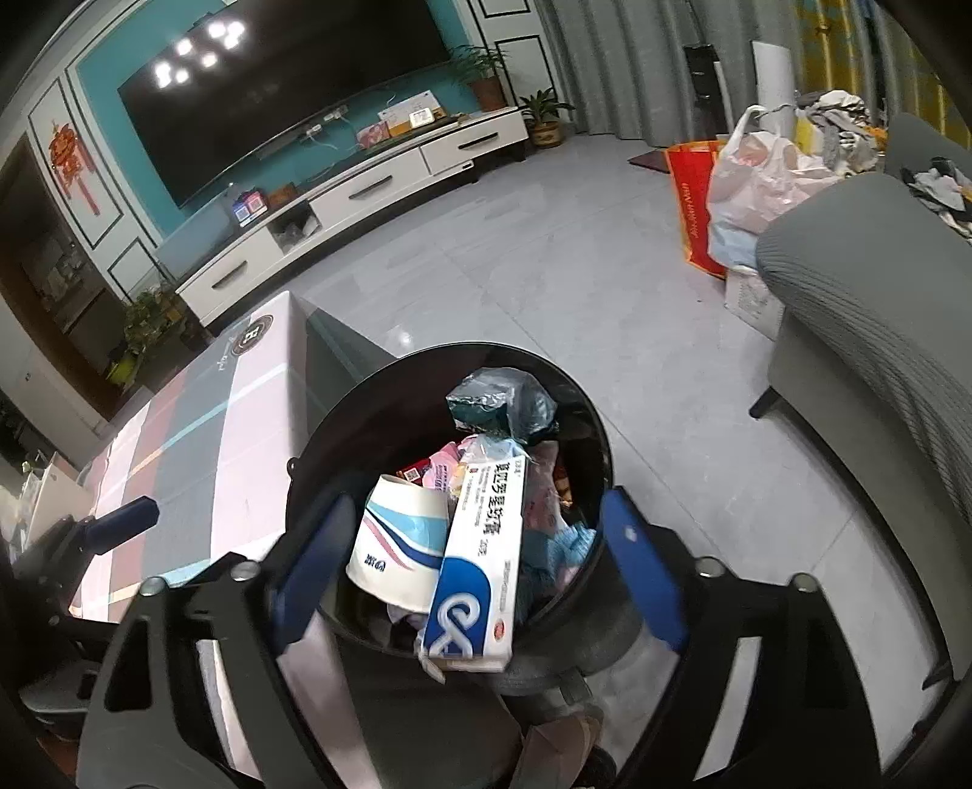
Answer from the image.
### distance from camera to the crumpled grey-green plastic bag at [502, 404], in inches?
~9.4 in

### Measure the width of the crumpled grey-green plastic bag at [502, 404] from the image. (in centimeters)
~4.9 cm

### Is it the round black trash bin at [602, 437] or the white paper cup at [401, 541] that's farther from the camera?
the white paper cup

